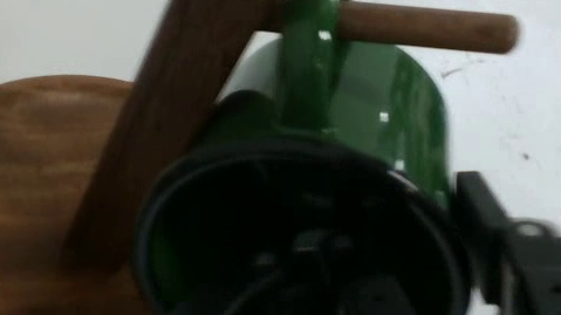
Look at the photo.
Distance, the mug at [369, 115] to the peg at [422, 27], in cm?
2.6 centimeters
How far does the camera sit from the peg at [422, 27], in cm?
16.9 centimeters
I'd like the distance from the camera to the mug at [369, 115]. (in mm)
181 millimeters
